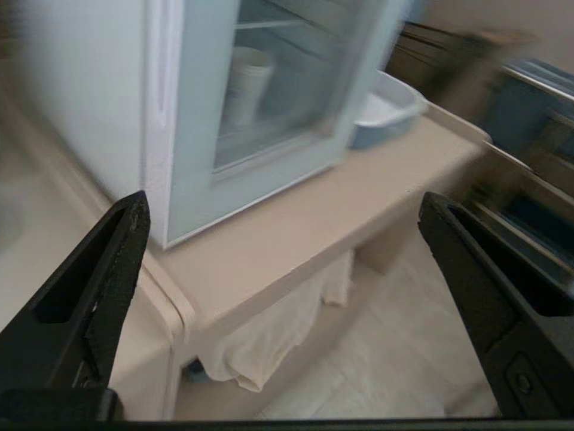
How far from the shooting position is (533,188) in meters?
1.847

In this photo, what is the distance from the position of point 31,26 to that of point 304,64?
1.262 ft

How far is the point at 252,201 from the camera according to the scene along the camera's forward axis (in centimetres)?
54.9

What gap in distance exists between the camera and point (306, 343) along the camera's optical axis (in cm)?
102.0

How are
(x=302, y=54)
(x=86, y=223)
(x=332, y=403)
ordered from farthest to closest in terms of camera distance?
(x=332, y=403)
(x=302, y=54)
(x=86, y=223)

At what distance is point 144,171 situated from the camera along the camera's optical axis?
415 millimetres

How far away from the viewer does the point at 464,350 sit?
1639 mm

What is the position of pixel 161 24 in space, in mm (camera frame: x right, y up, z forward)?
(-104, 157, 309)

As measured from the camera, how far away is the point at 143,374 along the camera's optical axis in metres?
0.392

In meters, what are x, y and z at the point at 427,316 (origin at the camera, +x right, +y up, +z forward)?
(0.604, -0.437, 1.712)

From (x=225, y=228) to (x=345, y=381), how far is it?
1063 millimetres

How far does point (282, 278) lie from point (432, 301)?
1.480 metres

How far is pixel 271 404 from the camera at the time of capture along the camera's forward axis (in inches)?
46.64

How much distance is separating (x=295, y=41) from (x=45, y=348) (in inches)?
24.02

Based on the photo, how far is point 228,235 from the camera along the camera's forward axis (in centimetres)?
51.9

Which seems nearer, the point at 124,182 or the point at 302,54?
the point at 124,182

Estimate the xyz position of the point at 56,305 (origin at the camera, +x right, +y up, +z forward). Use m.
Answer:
(-0.054, -0.021, 0.086)

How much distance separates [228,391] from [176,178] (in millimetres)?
635

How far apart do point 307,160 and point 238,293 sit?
0.249 m

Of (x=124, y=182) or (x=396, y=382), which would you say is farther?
(x=396, y=382)

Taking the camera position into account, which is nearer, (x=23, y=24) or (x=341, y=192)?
(x=23, y=24)

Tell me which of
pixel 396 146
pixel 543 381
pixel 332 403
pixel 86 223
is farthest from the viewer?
pixel 332 403

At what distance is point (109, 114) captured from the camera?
42.9 centimetres
